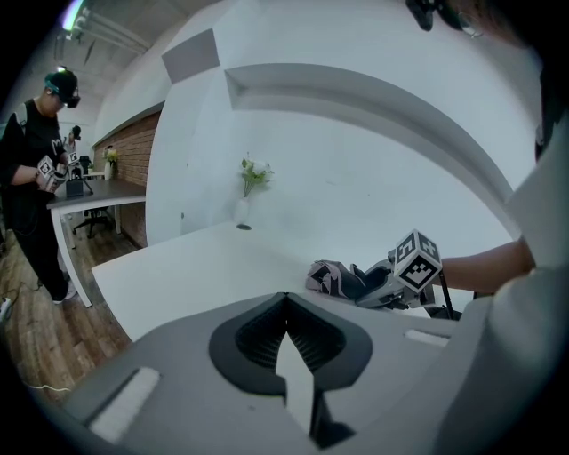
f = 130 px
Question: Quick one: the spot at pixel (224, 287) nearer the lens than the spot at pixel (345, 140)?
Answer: Yes

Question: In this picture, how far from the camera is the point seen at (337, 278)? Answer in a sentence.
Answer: The distance from the camera to the point seen at (337, 278) is 27.1 cm.

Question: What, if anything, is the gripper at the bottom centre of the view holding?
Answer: Nothing clearly visible

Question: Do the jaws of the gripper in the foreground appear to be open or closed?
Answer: They appear closed, meeting at the tips

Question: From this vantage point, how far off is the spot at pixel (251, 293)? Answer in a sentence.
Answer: From the viewpoint of this photo, the spot at pixel (251, 293) is 24.3 cm away.

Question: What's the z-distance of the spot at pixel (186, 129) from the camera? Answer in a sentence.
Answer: From where the picture was taken, the spot at pixel (186, 129) is about 39.9 cm away.

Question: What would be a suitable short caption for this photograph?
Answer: Wrist-camera view of a white-walled workspace

